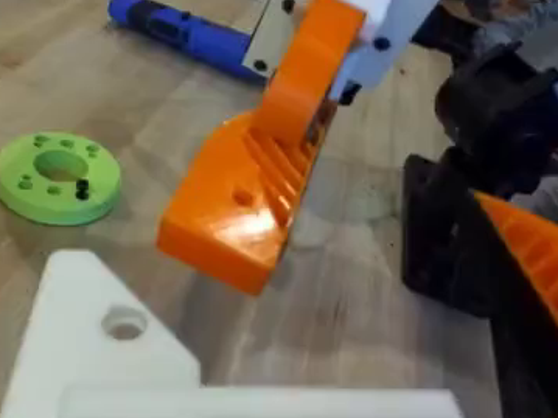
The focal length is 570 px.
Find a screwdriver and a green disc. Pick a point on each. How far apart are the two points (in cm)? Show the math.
Screwdriver: pixel (177, 33), depth ≈ 63.2 cm
Green disc: pixel (58, 177), depth ≈ 42.1 cm
Gap in the image plane ≈ 18.5 cm
Depth gap = 63.2 − 42.1 = 21.1 cm
Distance = √(gap in the image plane² + depth gap²) = √(18.5² + 21.1²) = 28.1 cm
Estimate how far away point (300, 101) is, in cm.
19.7
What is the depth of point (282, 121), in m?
0.20
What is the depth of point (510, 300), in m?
0.14
